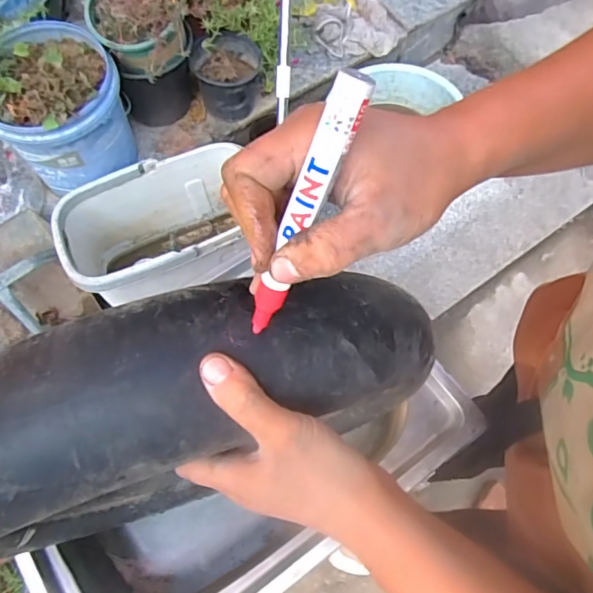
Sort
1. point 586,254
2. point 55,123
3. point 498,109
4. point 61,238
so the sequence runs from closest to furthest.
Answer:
1. point 498,109
2. point 55,123
3. point 61,238
4. point 586,254

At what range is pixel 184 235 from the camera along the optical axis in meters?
1.24

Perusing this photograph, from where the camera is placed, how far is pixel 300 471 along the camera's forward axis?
0.26 meters

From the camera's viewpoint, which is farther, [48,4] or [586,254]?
[586,254]

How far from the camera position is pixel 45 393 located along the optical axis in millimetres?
244

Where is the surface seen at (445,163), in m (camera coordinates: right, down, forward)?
(0.069, -0.062, 0.232)

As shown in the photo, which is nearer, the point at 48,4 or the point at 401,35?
the point at 48,4

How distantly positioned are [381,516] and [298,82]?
118.0 cm

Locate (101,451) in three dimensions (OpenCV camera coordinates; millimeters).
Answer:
(-96, 77, 248)

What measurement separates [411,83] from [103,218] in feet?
2.85

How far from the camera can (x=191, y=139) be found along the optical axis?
1.17 m

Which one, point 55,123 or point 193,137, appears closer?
point 55,123

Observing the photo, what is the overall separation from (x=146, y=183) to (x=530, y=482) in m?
0.94

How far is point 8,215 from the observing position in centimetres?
103.3

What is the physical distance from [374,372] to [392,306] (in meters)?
0.05

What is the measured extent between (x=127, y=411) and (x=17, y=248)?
954mm

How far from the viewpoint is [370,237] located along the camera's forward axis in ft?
0.70

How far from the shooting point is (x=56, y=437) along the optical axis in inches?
9.57

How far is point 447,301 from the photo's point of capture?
1.35 metres

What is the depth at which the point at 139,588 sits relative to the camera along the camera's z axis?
0.58m

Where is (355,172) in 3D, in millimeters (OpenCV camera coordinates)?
(26, -54, 217)

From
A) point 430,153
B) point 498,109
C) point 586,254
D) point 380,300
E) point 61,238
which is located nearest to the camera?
point 430,153

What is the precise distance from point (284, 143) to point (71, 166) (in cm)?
89.9
